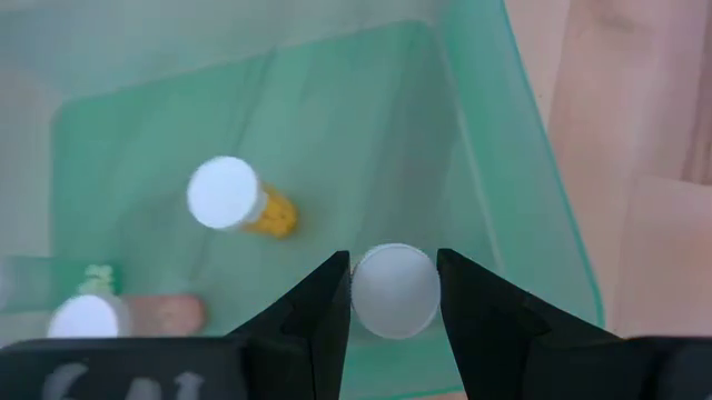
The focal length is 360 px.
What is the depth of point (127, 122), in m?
0.209
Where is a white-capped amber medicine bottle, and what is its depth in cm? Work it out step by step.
Pixel: (392, 293)
Opposite edges: (396, 243), (396, 339)
Size in the image = 339 - 243 = 96 px
Real size: about 2.6 cm
Depth = focal length * real size / size in the image = 360 * 2.6 / 96 = 9.8 cm
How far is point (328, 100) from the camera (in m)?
0.198
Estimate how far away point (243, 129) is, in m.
0.200
